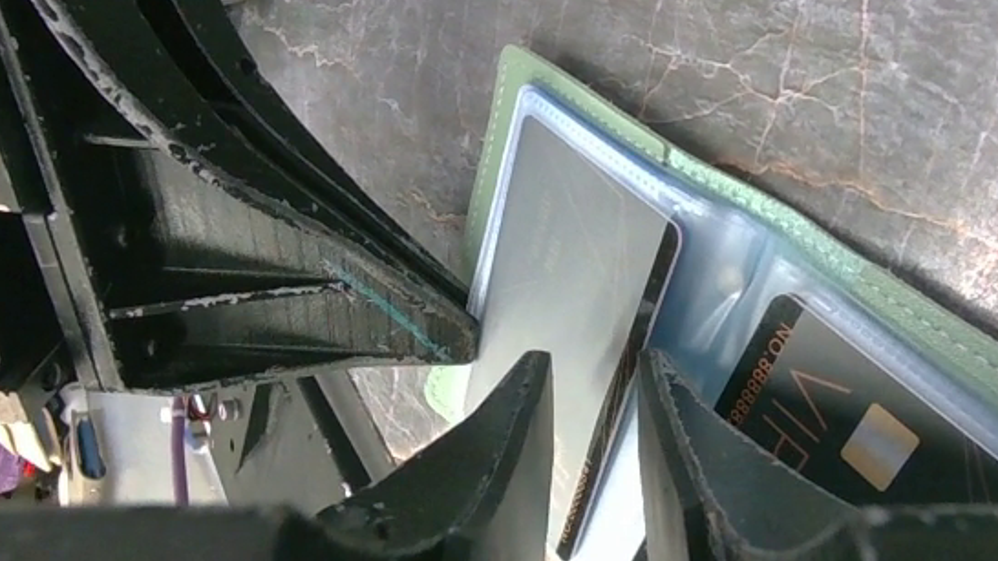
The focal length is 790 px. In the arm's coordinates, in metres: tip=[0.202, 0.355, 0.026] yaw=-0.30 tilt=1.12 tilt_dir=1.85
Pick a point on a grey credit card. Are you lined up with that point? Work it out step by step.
Grey credit card: pixel (585, 245)
Where the gripper would land if it went straight down: (657, 357)
Error right in the picture ≈ -0.011 m
Error up in the picture ≈ 0.022 m
Picture right, in the arm's axes = (cos(yaw), sin(yaw)) = (cos(-0.30), sin(-0.30)) = (0.955, -0.296)
Picture up, in the arm's axes = (-sin(yaw), cos(yaw)) = (0.296, 0.955)
Move = error right × picture right + error up × picture up = -0.011 × (0.955, -0.296) + 0.022 × (0.296, 0.955) = (-0.004, 0.024) m
Target = tip + move = (0.202, 0.355) + (-0.004, 0.024) = (0.198, 0.379) m
Distance to move = √((-0.004)² + 0.024²) = 0.024 m
Lined up (within 0.02 m)? 0.024 ≥ 0.02, so no
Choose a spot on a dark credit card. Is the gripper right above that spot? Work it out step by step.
Dark credit card: pixel (812, 399)
Where the gripper would land if it went straight down: (657, 357)
Error right in the picture ≈ 0.040 m
Error up in the picture ≈ -0.002 m
Picture right, in the arm's axes = (cos(yaw), sin(yaw)) = (cos(-0.30), sin(-0.30)) = (0.955, -0.296)
Picture up, in the arm's axes = (-sin(yaw), cos(yaw)) = (0.296, 0.955)
Move = error right × picture right + error up × picture up = 0.040 × (0.955, -0.296) + (-0.002) × (0.296, 0.955) = (0.038, -0.014) m
Target = tip + move = (0.202, 0.355) + (0.038, -0.014) = (0.240, 0.341) m
Distance to move = √(0.038² + (-0.014)²) = 0.040 m
Lined up (within 0.02 m)? 0.040 ≥ 0.02, so no
